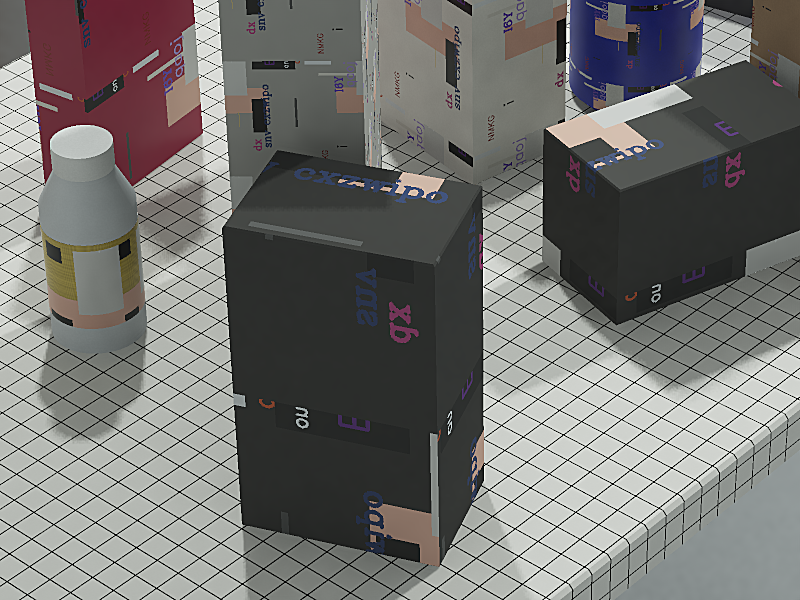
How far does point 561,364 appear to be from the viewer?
1.403 meters

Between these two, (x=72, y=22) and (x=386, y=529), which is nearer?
(x=386, y=529)

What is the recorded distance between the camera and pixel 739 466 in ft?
4.426

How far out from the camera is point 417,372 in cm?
122.3

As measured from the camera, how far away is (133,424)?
1372mm

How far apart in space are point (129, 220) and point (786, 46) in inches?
13.57

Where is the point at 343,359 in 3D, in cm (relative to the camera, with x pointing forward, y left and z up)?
(123.3, 2.4, -2.5)

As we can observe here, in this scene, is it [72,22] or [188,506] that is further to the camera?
[72,22]

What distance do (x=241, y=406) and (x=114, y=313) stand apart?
16.0 centimetres

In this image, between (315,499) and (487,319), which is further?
(487,319)

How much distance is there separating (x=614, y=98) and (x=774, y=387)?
0.815 feet

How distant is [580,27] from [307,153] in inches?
12.82

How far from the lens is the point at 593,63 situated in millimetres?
1568

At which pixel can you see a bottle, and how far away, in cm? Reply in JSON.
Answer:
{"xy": [91, 245], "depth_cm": 138.1}

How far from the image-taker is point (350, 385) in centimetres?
124.0

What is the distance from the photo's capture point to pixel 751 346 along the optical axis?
1412 millimetres

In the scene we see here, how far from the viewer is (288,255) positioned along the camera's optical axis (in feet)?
3.974

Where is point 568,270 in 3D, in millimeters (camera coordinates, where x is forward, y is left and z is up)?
(1453, -85, 15)
